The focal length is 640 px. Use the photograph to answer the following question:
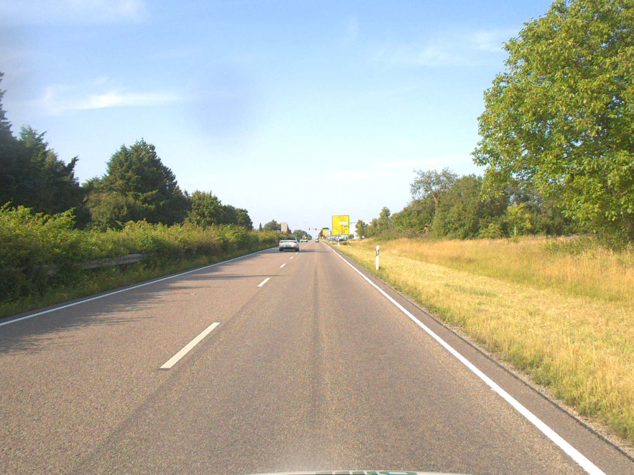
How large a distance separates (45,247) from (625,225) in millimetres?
21235

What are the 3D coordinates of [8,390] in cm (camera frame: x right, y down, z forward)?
(-306, 145, 644)

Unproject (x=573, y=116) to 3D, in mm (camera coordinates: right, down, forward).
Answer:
(10297, -4614, 25451)

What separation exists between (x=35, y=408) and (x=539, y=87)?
2167 cm

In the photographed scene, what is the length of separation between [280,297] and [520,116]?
12857mm

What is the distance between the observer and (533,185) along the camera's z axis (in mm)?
27850

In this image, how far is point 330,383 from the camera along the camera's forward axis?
6695 mm

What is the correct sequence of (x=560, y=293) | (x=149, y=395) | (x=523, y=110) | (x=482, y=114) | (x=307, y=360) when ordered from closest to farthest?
(x=149, y=395) → (x=307, y=360) → (x=560, y=293) → (x=523, y=110) → (x=482, y=114)

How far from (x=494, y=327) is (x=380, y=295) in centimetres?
635

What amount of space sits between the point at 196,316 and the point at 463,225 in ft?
225

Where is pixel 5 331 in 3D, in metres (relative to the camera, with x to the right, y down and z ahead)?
(-4.99, 1.44, 10.40)

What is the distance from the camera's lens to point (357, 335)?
10034 millimetres

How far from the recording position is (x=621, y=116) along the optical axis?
80.9ft

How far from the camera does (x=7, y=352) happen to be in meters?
8.49

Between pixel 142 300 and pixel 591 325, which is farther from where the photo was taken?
pixel 142 300

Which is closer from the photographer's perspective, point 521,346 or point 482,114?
point 521,346

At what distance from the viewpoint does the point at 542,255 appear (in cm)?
2808

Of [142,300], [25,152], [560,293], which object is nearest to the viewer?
[142,300]

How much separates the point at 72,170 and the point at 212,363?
6554 cm

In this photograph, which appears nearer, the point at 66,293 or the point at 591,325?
the point at 591,325

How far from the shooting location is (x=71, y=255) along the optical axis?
16627mm

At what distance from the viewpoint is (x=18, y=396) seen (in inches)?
244

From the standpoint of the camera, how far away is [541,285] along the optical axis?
18.8m
